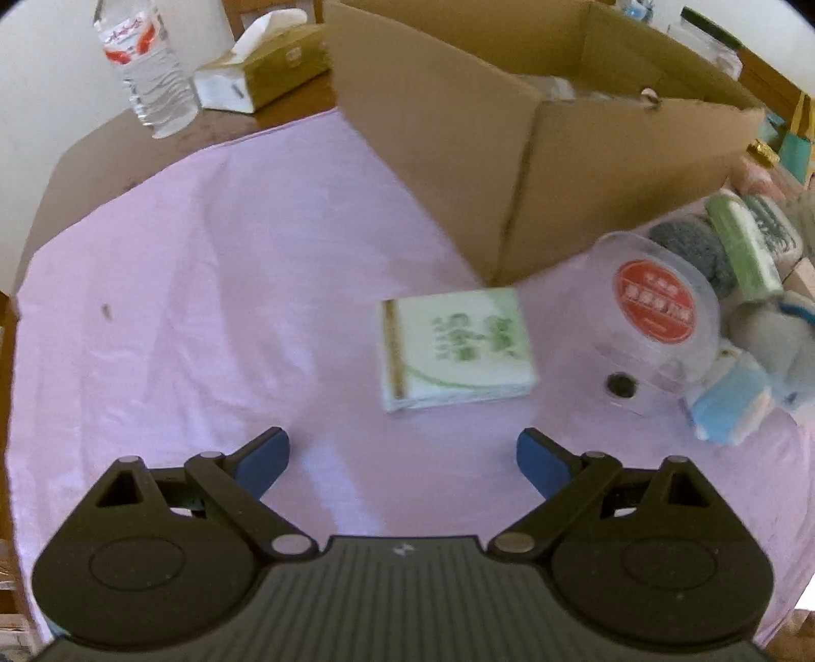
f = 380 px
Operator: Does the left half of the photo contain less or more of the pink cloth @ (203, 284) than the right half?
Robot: more
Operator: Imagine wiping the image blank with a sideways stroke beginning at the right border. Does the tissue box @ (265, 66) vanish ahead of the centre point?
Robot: no
